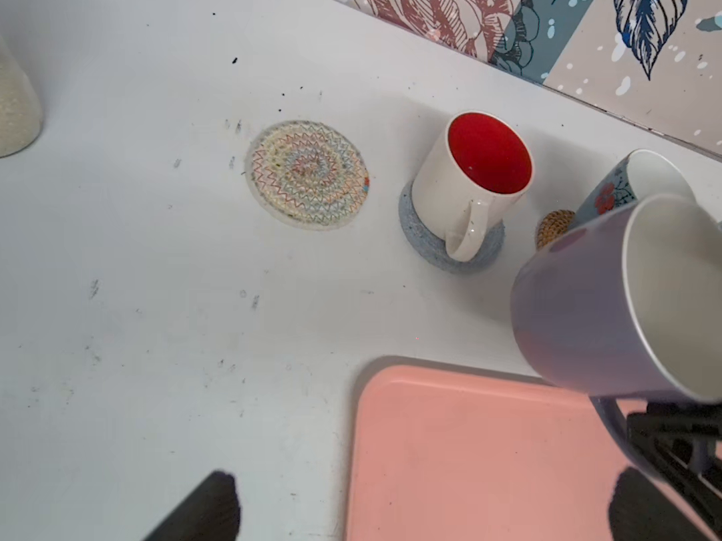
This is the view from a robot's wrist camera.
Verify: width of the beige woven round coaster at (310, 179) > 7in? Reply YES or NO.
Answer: NO
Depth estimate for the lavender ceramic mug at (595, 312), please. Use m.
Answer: Depth: 0.201m.
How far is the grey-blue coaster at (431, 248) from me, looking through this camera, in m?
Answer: Close to 0.403m.
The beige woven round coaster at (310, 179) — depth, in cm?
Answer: About 38.7cm from the camera.
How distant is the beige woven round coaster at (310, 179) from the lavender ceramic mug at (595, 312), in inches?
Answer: 10.4in or so.
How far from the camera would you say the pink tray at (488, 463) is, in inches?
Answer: It's about 13.1in away.
